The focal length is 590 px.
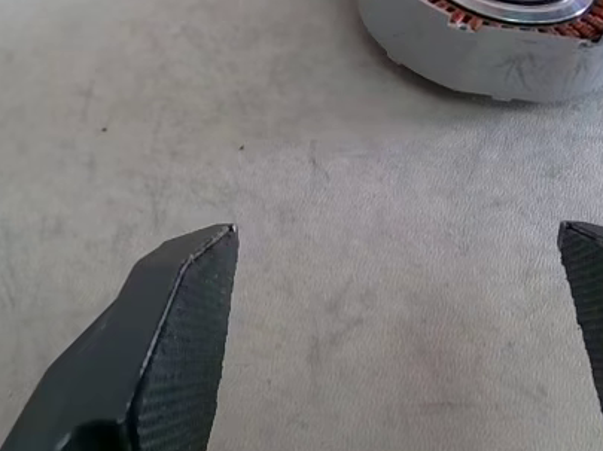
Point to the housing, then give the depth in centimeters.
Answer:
[498, 61], 15.0 centimeters

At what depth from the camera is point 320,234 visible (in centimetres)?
13.5

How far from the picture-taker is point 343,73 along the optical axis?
16.6 centimetres

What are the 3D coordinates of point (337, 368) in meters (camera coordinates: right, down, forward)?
(0.007, 0.028, 0.116)

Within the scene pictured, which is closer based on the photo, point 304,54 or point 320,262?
point 320,262

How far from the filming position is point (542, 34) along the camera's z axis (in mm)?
142

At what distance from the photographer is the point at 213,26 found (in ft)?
0.577

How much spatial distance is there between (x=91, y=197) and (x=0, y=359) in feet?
0.132

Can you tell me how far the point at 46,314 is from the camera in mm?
121

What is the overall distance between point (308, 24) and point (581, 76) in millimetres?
81

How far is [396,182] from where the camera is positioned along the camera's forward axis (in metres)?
0.144

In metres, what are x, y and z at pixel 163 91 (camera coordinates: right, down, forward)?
(-0.037, -0.036, 0.159)

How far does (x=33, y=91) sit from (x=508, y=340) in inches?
5.25

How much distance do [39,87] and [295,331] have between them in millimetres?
98

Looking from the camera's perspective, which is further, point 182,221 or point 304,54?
point 304,54

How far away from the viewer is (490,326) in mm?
123

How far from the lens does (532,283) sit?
0.129m
